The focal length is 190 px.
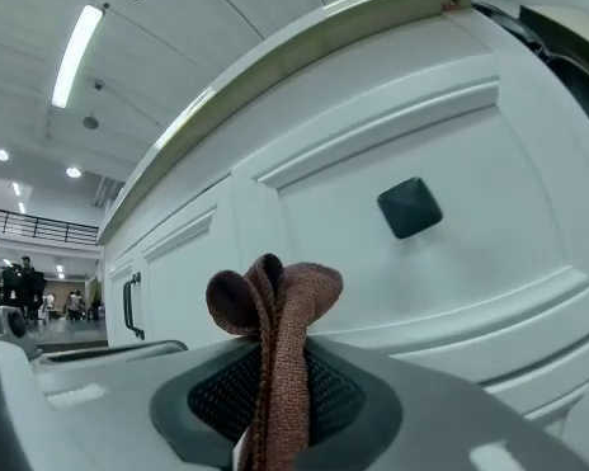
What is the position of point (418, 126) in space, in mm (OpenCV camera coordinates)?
(91, -81, 118)

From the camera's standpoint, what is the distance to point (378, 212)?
0.128 m

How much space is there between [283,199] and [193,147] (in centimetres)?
21.2

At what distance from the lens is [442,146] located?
110mm

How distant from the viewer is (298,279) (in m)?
0.101

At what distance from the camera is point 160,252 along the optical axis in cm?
27.1

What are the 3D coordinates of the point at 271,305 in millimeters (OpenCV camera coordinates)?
(-12, 35, 92)

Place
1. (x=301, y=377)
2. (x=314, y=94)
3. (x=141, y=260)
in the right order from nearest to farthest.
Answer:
(x=301, y=377)
(x=314, y=94)
(x=141, y=260)

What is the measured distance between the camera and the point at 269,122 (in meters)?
0.194

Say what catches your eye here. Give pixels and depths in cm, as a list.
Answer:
- cloth (274, 344): 8.4 cm

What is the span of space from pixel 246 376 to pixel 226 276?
0.052m

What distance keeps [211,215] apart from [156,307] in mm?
197

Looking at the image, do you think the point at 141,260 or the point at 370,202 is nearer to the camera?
the point at 370,202

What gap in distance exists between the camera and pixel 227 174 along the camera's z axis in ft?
0.696

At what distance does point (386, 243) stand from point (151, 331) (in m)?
0.371

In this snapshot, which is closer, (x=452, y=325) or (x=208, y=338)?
(x=452, y=325)

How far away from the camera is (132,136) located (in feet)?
6.809

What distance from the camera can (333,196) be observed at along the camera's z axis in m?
0.146
